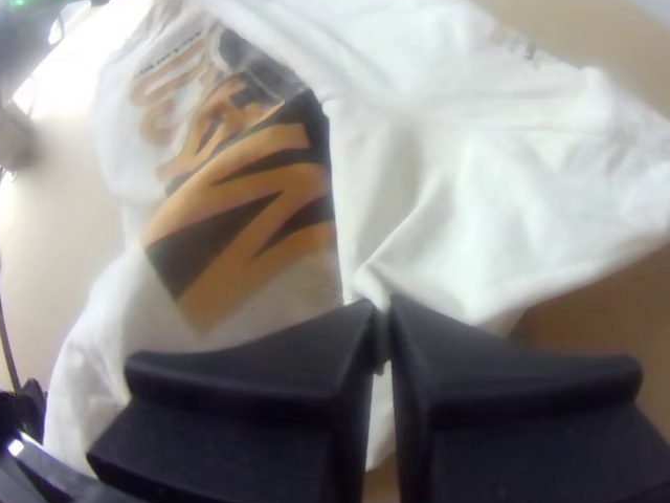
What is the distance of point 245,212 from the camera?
170 millimetres

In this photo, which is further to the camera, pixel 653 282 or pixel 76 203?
pixel 76 203

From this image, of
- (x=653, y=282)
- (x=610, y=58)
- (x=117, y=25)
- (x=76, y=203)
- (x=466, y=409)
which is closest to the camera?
(x=466, y=409)

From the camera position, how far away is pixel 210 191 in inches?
6.40

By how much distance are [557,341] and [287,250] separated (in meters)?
0.149

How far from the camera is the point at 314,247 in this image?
0.177 meters

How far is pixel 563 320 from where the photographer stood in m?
0.164

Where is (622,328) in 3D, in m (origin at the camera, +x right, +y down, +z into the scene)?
(0.160, 0.050, 0.154)

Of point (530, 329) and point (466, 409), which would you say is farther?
point (530, 329)

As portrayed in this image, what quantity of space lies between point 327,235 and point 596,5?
0.369m

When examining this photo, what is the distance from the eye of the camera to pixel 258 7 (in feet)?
0.911

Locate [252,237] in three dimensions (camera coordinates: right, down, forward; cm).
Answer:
(-4.0, -0.6, 17.1)

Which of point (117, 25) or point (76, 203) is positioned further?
point (117, 25)

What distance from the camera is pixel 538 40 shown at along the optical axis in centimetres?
22.9

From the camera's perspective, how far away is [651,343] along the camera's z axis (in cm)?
14.5

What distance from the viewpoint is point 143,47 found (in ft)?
1.088

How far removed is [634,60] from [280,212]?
0.332 metres

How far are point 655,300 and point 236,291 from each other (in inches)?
9.35

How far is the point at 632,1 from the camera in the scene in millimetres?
229

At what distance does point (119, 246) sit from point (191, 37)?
0.225 meters

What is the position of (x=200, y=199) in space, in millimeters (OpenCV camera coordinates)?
(-64, -23, 159)

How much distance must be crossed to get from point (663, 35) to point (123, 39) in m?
0.669

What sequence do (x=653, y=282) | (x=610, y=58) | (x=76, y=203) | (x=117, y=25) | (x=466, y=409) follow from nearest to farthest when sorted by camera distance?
(x=466, y=409) → (x=653, y=282) → (x=610, y=58) → (x=76, y=203) → (x=117, y=25)
